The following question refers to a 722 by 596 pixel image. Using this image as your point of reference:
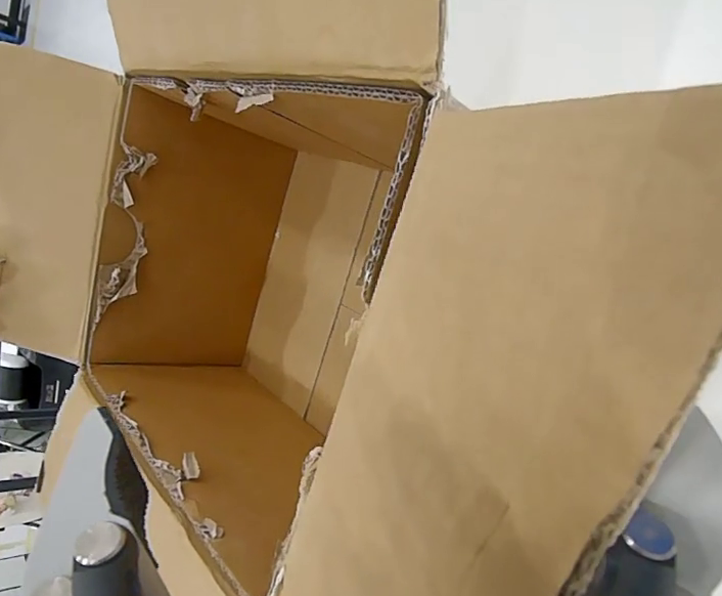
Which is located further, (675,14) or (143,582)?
(675,14)

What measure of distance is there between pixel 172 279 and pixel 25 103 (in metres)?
0.169

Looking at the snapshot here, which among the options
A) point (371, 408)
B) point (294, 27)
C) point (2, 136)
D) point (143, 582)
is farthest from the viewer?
point (2, 136)

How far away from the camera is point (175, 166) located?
0.422m

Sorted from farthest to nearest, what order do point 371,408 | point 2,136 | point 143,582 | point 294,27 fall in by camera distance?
point 2,136 > point 294,27 > point 371,408 > point 143,582

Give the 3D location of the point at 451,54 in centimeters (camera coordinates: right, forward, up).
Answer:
(6.6, 37.1, 17.5)

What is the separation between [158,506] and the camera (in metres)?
0.297

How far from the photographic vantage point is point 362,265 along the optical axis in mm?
408

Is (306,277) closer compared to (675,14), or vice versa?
(675,14)

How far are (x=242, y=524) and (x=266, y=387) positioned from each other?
0.680 feet

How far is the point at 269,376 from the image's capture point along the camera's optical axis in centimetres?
48.9

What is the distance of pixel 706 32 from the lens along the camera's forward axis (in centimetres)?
24.7

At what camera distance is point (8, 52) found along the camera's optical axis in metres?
0.387

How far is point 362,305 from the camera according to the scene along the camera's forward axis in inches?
15.90

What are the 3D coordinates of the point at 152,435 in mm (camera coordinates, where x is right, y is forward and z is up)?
(-148, 353, -99)

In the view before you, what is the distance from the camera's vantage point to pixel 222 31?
0.823 ft

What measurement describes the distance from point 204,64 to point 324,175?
18.5 cm

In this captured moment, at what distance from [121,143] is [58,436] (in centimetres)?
24.4

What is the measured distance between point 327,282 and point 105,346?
0.198 metres

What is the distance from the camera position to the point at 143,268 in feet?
1.417

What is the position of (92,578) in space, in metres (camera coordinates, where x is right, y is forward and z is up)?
(-0.042, 0.075, -0.044)

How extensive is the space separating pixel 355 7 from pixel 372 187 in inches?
8.98

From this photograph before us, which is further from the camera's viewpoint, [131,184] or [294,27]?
[131,184]
